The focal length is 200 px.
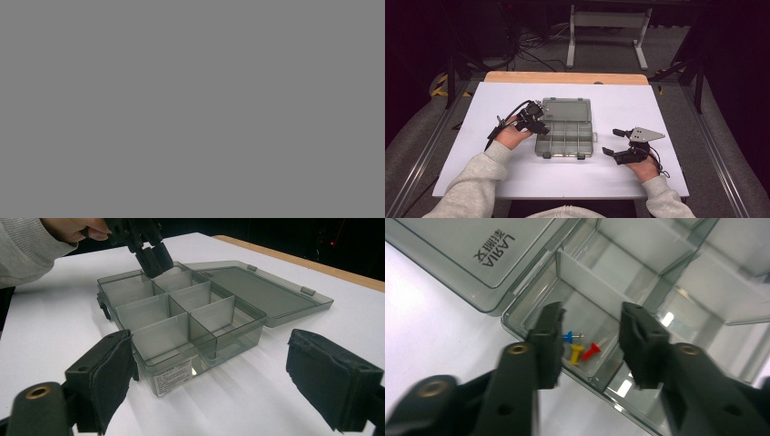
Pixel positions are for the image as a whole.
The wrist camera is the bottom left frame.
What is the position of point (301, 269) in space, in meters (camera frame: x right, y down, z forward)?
(0.214, -0.114, 0.384)

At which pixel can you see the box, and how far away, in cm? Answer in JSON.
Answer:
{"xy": [177, 323], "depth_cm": 20.2}

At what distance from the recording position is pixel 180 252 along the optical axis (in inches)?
19.48

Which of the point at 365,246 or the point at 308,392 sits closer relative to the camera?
the point at 308,392

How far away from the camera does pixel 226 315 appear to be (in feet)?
0.783

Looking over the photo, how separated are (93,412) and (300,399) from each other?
16.8cm

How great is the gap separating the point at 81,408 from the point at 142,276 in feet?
0.860

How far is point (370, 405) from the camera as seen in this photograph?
0.063 meters

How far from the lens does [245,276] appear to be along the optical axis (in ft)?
1.165

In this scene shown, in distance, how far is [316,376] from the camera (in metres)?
0.077

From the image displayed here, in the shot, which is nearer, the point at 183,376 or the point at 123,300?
the point at 183,376

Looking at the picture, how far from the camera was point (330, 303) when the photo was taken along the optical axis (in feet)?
0.877

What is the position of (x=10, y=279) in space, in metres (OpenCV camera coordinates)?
(-0.289, -0.077, 0.312)

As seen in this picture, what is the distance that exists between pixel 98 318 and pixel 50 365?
0.088 metres

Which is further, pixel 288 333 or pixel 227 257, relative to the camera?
pixel 227 257

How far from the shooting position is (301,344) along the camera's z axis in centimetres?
8.4

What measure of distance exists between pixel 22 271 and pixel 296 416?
16.01 inches

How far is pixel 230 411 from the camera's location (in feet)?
0.533
